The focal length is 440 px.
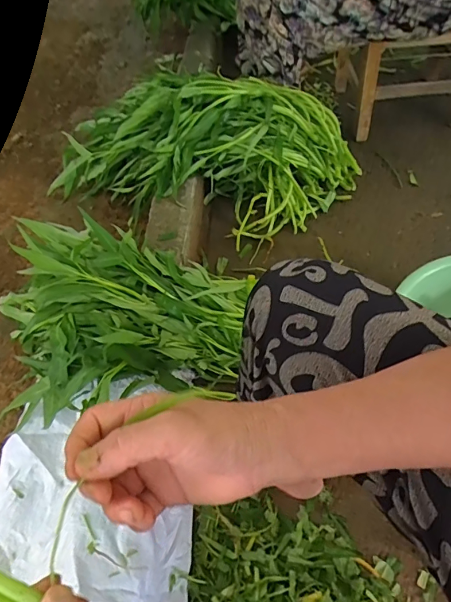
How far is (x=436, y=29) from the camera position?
3.717 feet

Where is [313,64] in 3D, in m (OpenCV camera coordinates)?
(0.333, -0.899, 1.663)

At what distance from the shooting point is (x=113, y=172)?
1131 mm

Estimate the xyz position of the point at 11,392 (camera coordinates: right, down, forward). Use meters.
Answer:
(-0.416, 0.177, 0.850)

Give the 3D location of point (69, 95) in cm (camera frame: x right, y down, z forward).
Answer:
(-54.2, -71.3, 151.9)

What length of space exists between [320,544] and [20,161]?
1245 mm

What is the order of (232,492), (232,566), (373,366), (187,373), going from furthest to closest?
(187,373) → (232,566) → (373,366) → (232,492)

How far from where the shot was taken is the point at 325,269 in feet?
1.23

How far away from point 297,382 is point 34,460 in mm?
554

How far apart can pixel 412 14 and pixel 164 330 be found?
1.00 meters

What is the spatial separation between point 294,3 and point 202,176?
0.41m

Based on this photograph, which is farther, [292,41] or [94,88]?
[94,88]

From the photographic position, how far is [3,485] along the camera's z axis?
0.72m

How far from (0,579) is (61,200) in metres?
1.10

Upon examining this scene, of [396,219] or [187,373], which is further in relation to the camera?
[396,219]

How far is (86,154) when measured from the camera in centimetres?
110.8

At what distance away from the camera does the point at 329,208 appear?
3.771 feet

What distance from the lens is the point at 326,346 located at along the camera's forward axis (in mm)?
342

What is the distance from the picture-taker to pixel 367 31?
1.05m

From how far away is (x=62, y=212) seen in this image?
45.38 inches

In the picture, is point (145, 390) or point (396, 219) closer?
point (145, 390)

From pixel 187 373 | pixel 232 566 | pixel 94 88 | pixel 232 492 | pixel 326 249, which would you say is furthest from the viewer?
pixel 94 88

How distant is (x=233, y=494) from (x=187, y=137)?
84.8cm
